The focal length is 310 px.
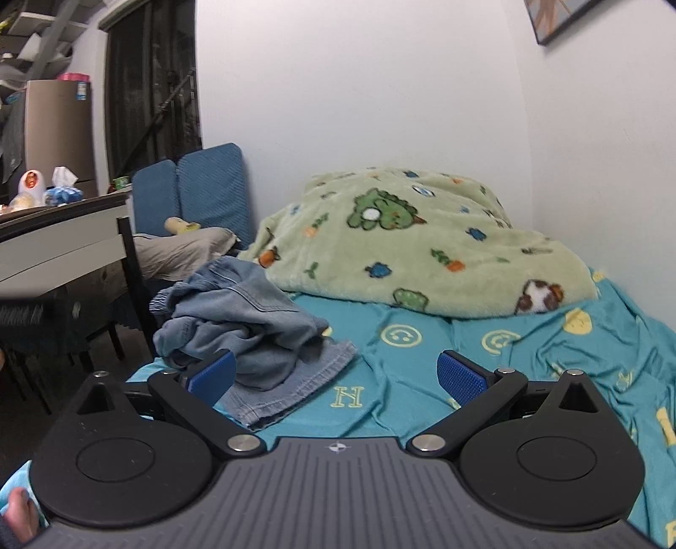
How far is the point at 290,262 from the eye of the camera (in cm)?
75.4

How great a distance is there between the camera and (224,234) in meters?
1.118

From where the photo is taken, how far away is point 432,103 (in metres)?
1.070

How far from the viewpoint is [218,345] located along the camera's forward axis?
1.292 ft

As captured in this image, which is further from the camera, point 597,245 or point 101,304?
point 101,304

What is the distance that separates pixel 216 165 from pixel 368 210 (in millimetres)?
823

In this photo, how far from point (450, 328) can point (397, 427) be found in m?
0.287

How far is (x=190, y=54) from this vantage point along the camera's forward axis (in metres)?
1.274

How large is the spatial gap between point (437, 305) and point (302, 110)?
3.310 feet

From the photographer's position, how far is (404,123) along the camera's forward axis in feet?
3.676

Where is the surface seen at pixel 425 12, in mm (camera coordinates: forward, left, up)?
(924, -353, 1087)

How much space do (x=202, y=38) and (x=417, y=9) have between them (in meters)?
1.020

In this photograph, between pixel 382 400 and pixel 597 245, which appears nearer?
pixel 382 400

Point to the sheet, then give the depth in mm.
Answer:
(423, 380), 405 mm

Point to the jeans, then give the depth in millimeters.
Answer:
(245, 330), 410 millimeters

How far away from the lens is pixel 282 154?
1.250 meters

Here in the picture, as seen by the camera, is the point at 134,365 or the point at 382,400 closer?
the point at 382,400

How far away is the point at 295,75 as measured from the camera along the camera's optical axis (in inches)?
44.27

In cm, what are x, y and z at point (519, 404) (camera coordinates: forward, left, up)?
(7.3, -5.1, -3.6)
